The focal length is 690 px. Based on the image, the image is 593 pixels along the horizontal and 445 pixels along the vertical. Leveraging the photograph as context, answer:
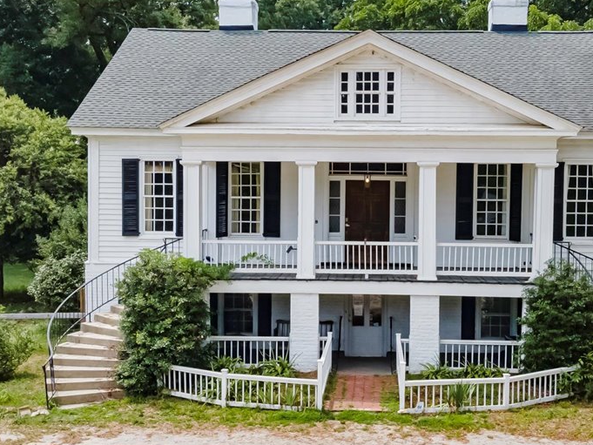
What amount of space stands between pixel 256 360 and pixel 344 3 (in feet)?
106

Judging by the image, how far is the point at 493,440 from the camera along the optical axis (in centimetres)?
1091

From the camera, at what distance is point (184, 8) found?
32.2 m

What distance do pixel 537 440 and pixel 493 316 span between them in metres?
5.15

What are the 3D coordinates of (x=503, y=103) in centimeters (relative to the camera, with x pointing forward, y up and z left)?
(1410, 247, -428)

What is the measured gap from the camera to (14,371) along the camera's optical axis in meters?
14.4

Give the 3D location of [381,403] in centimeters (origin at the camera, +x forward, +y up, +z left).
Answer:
(1275, -329, -156)

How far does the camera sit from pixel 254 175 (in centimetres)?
1669

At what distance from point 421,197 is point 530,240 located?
3066mm

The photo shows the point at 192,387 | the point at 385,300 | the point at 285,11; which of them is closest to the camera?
the point at 192,387

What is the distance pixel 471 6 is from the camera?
93.2 ft

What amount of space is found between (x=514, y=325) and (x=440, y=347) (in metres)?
1.89

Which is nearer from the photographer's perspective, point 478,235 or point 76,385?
point 76,385

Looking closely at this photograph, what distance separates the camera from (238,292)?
14.8 metres

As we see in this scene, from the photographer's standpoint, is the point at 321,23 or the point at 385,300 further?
the point at 321,23

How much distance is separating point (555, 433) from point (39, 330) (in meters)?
12.3

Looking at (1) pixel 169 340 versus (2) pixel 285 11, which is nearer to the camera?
(1) pixel 169 340

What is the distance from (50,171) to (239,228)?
6897 millimetres

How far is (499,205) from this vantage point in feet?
53.0

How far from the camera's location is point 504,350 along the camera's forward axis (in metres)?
14.6

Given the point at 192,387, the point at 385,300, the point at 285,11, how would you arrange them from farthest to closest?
the point at 285,11 > the point at 385,300 > the point at 192,387

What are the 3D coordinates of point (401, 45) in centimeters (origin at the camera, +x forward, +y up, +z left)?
(1419, 367, -219)

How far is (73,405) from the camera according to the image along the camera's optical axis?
42.0ft
